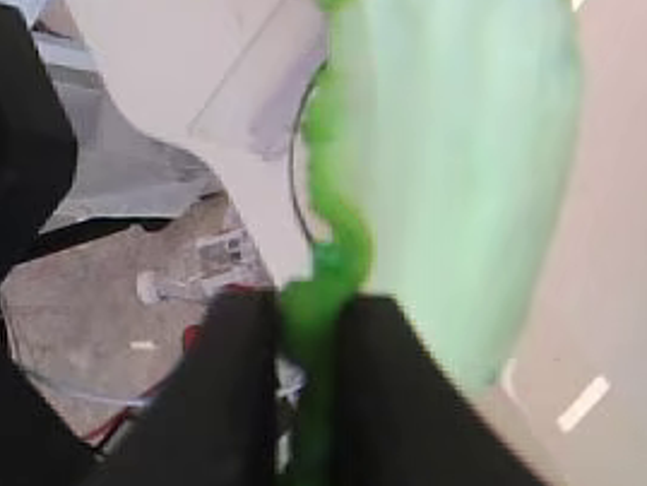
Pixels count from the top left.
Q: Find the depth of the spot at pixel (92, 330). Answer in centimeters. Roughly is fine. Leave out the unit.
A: 176
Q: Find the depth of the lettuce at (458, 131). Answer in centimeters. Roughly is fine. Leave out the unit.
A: 15
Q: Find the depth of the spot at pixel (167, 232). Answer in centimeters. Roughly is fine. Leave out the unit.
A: 167
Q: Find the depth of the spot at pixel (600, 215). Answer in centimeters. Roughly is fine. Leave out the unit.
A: 26
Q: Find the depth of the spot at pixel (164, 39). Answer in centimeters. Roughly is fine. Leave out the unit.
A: 38
